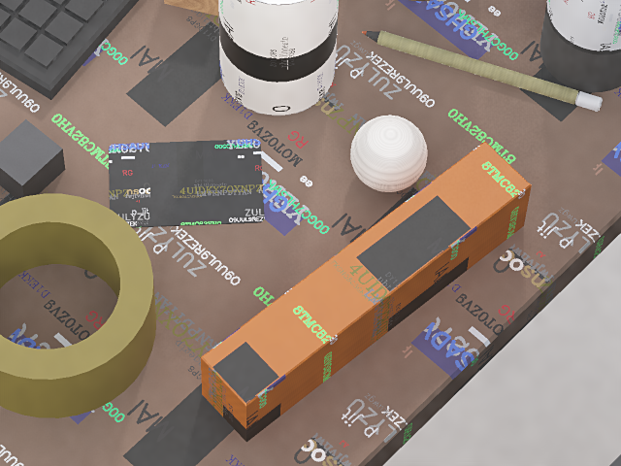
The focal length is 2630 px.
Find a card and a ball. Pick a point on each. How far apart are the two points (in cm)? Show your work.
Card: pixel (186, 183), depth ≈ 147.7 cm
Ball: pixel (388, 153), depth ≈ 144.3 cm
Difference in the image plane ≈ 11.3 cm
Depth difference = 147.7 − 144.3 = 3.4 cm
Total distance = √(difference in the image plane² + depth difference²) = √(11.3² + 3.4²) = 11.8 cm
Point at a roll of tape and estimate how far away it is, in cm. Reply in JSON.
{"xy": [107, 349], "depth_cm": 137.4}
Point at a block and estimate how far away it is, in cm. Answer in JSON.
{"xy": [29, 161], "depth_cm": 145.6}
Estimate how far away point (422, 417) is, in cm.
142.8
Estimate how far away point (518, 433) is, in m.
2.297
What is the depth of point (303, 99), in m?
1.486
